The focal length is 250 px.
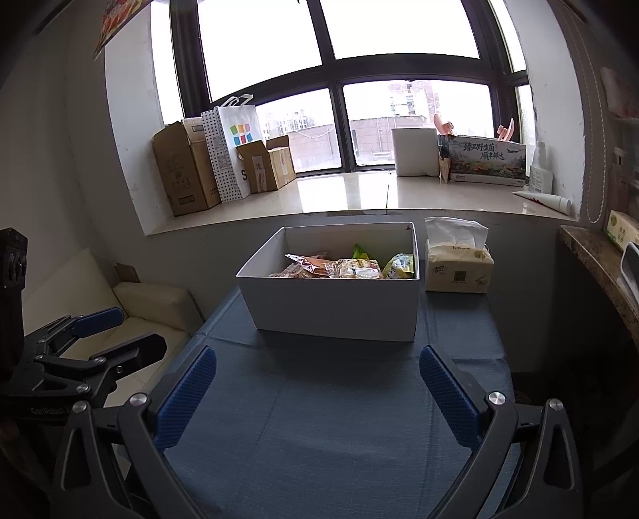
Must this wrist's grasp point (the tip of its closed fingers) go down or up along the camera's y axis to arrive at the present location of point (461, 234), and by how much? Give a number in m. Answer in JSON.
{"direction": "up", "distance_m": 0.117}

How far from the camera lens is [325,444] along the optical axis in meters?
0.250

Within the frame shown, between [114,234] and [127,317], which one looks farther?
[127,317]

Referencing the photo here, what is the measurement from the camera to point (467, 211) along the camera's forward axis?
0.457m

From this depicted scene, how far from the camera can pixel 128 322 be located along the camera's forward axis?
100.7cm

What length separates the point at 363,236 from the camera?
504 millimetres

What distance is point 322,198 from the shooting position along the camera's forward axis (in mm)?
680

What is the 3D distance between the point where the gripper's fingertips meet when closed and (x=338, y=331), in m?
0.270

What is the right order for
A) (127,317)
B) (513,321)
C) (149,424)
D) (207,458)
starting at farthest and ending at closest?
(127,317) > (513,321) > (207,458) > (149,424)

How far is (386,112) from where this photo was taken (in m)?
0.843

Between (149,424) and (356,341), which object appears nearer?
(149,424)

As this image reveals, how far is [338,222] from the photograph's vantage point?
22.51 inches

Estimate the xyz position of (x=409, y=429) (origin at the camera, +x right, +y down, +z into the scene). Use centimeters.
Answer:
(11.6, 18.8, 24.3)

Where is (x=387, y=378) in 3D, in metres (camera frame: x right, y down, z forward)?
(0.103, 0.144, 0.315)

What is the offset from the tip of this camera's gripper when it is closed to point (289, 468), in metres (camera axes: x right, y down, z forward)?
(-0.032, 0.193, 0.097)

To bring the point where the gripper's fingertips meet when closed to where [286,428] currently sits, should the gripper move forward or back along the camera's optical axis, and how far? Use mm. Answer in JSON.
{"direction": "forward", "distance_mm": 146}

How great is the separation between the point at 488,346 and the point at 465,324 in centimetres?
6.2

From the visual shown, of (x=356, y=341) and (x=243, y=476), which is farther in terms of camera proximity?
(x=356, y=341)

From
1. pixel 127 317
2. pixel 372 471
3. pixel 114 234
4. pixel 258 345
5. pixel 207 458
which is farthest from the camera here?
pixel 127 317

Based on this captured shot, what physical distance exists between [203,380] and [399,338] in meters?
0.329

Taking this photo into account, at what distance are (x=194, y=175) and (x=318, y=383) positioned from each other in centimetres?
87.0

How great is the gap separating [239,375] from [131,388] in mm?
684

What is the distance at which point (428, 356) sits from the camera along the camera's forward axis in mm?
100

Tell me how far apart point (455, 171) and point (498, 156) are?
177 mm

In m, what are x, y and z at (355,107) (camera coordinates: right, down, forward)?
(0.176, -0.727, 0.868)

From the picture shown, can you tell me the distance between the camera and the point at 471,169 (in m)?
0.633

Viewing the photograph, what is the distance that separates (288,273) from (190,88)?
1.244m
